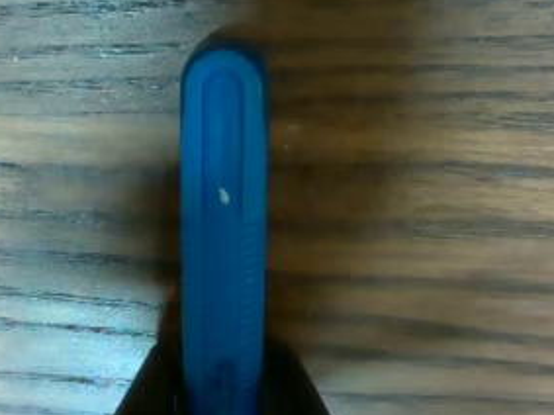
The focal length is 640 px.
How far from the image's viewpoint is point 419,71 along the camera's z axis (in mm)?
80

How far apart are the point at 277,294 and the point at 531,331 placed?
0.038 metres

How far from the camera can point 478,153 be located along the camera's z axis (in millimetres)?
86

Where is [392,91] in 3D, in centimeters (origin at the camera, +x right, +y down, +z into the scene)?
(1.5, -1.5, 8.1)

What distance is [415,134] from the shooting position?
0.084m

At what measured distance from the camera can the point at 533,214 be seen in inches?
3.54

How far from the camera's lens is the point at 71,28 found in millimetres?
76

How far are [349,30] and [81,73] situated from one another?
0.112 ft

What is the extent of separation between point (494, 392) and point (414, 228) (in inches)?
1.26

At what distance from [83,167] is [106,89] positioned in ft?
0.038

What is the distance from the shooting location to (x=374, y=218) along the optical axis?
89mm

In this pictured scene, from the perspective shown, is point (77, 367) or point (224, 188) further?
point (77, 367)

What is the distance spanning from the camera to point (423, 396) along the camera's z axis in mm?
103

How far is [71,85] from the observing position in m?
0.079

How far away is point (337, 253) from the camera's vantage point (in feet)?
0.300

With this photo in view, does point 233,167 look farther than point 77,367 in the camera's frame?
No

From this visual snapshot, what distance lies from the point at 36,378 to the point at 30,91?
0.047 meters

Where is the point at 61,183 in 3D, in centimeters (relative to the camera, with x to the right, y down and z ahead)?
(-3.0, -0.3, 8.5)

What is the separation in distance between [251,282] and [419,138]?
29 mm

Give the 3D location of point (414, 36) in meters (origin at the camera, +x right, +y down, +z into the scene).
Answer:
(0.017, -0.021, 0.078)
